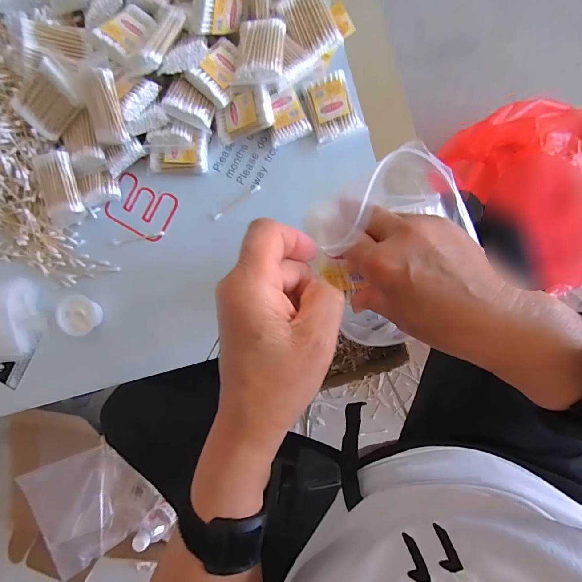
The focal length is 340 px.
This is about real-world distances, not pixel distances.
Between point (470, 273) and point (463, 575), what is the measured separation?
14.7 centimetres

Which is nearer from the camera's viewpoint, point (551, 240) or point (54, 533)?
point (551, 240)

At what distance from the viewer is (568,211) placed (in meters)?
0.623

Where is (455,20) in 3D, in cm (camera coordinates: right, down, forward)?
(42.3, -69.2, 86.7)

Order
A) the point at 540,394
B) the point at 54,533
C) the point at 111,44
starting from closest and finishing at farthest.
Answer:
1. the point at 540,394
2. the point at 111,44
3. the point at 54,533

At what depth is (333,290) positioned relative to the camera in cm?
18.8

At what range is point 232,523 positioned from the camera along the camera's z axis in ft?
0.614

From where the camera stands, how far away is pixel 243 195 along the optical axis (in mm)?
461

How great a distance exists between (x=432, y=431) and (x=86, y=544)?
3.083 feet

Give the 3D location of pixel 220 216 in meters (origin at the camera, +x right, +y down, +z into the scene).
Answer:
(-0.092, -0.099, 0.462)

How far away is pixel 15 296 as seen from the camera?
0.468 meters

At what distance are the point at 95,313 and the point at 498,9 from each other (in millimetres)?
1134

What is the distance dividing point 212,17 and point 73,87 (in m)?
0.179

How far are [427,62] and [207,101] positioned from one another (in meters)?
0.723

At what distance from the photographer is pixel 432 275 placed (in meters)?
0.185

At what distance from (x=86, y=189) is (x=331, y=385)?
63.4 centimetres

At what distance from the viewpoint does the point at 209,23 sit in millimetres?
403

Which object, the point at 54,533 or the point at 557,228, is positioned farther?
the point at 54,533

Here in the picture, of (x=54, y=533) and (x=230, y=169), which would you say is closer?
(x=230, y=169)

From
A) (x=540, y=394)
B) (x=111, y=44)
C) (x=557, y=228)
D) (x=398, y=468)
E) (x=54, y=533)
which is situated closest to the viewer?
(x=540, y=394)

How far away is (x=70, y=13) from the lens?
469 millimetres

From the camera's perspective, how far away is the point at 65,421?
3.529 feet

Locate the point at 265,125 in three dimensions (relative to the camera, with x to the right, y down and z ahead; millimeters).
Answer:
(-30, -203, 426)
